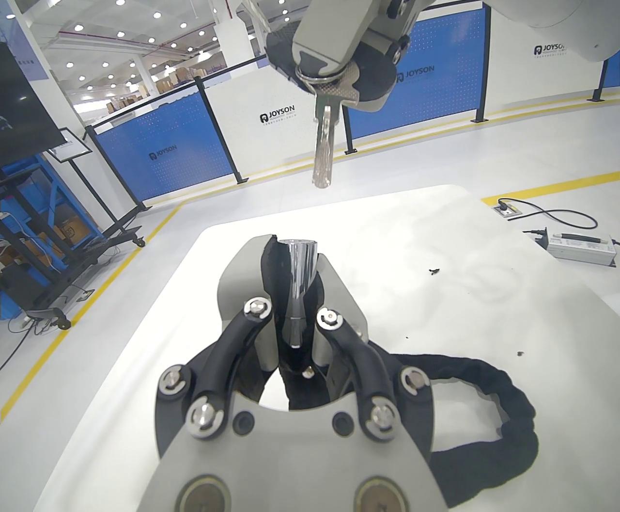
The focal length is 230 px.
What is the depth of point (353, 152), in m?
2.686
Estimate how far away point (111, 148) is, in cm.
273.6
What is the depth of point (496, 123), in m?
2.246
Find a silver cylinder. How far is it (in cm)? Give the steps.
Position in the image: (302, 251)
Edges: (298, 240), (301, 345)
Span in pixels = √((301 − 298)² + (345 − 240)²) = 105 px
Actual span ≈ 4.7 cm
Depth = focal length × actual span / span in pixels = 230 × 4.7 / 105 = 10.3 cm
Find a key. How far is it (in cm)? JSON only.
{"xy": [330, 95], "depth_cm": 9.1}
